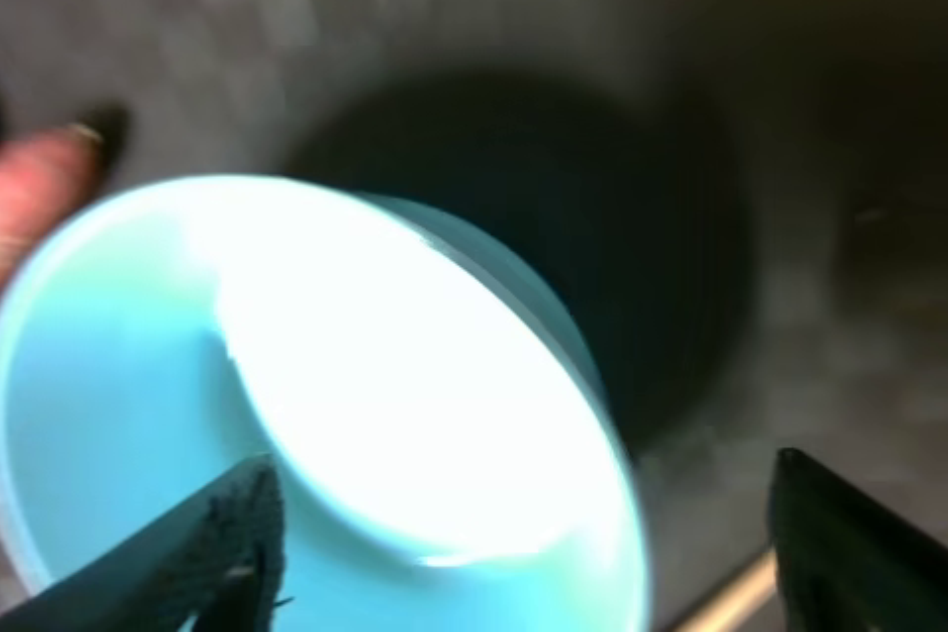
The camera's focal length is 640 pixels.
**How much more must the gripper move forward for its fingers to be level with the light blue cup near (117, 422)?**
1.5 in

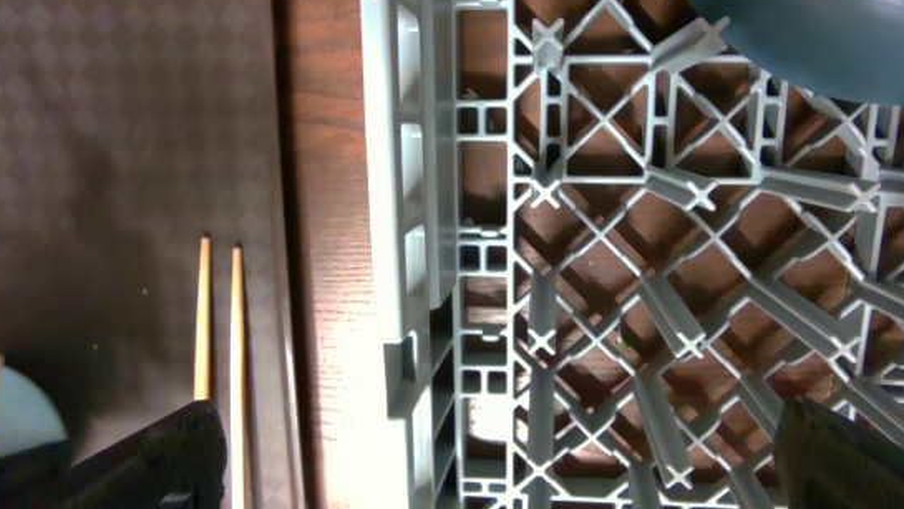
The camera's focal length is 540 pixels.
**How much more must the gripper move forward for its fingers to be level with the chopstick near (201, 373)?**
7.0 in

